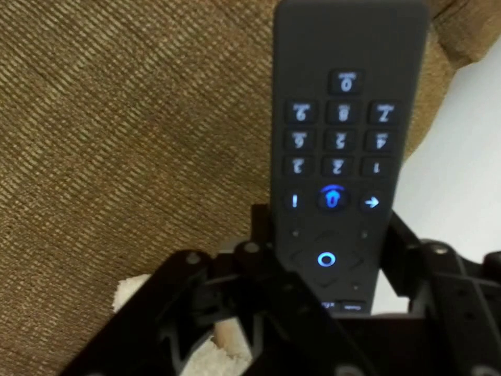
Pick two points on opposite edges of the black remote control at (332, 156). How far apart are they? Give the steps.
Actual size ≈ 4.4 cm
Edges: (271, 155), (402, 159)
Size in the image = √((402 - 271)² + (159 - 155)²) = 131 px
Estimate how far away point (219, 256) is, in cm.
12.8
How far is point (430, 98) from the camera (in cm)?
26.4
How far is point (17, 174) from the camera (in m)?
0.223
